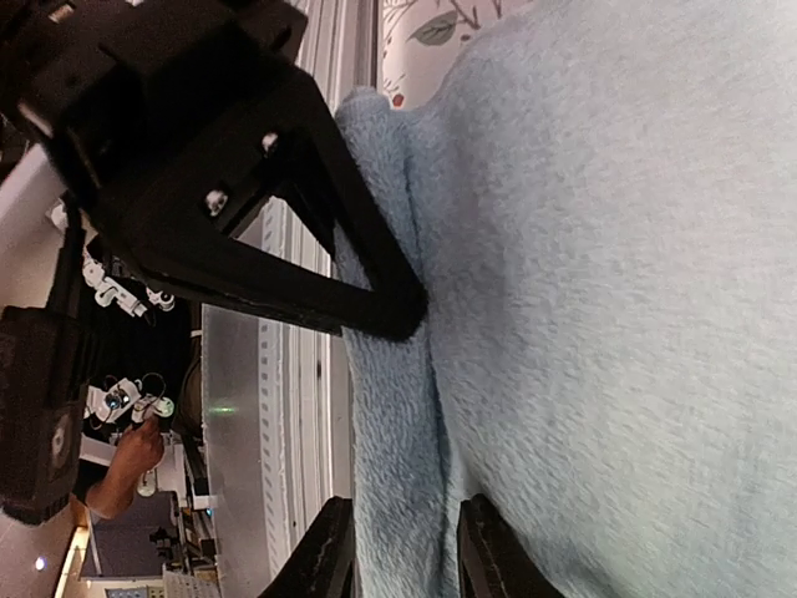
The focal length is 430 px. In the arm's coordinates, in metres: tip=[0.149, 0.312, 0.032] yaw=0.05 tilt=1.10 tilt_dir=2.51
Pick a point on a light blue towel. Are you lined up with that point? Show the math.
Light blue towel: pixel (588, 199)
Going straight down, the gripper lands at: (481, 493)
Offset right in the picture ≈ 0.040 m
Offset up in the picture ≈ 0.069 m
Picture right, in the arm's axes = (cos(yaw), sin(yaw)) = (cos(0.05), sin(0.05)) = (0.999, 0.050)
Picture up, in the arm's axes = (-sin(yaw), cos(yaw)) = (-0.050, 0.999)
Move = offset right × picture right + offset up × picture up = 0.040 × (0.999, 0.050) + 0.069 × (-0.050, 0.999) = (0.037, 0.071) m
New position = tip + move = (0.149, 0.312) + (0.037, 0.071) = (0.186, 0.383) m
Length of the move = √(0.037² + 0.071²) = 0.080 m
Lined up (within 0.02 m)? 0.080 ≥ 0.02, so no
